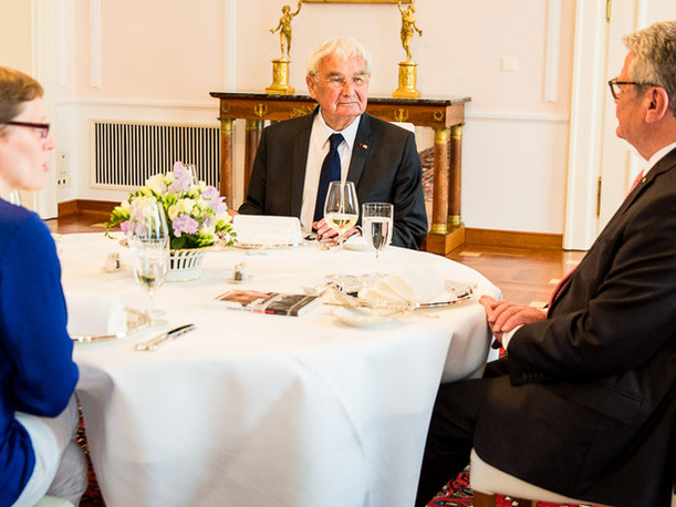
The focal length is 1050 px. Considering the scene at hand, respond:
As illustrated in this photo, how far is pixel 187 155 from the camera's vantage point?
25.4 feet

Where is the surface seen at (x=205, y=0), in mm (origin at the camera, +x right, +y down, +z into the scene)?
(-956, -1825, 7509)

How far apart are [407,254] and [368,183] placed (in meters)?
0.64

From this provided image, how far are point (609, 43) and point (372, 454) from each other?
5169 mm

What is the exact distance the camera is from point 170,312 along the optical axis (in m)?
2.16

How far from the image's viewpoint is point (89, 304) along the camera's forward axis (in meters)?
2.18

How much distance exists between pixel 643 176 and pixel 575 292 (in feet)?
0.92

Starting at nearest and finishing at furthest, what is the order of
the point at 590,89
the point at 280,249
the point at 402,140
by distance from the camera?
1. the point at 280,249
2. the point at 402,140
3. the point at 590,89

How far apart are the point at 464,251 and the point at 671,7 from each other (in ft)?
6.44

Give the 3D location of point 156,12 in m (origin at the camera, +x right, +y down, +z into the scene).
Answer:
(-1.34, -1.78, 7.66)

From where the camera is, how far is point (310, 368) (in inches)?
75.1

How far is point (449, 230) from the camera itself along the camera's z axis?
22.5 feet

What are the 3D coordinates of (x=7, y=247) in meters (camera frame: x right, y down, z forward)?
(-0.53, -0.01, 1.66)

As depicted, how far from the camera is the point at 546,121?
22.6 feet

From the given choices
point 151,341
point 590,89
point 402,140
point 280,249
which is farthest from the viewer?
point 590,89

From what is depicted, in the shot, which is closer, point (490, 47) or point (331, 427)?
point (331, 427)

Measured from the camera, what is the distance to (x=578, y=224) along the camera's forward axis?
22.7ft

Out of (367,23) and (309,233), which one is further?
(367,23)

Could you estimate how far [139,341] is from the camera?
1.96 m

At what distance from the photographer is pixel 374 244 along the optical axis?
236 cm

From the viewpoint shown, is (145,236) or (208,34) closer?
(145,236)

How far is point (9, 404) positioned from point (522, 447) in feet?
3.33

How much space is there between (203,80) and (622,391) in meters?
5.95
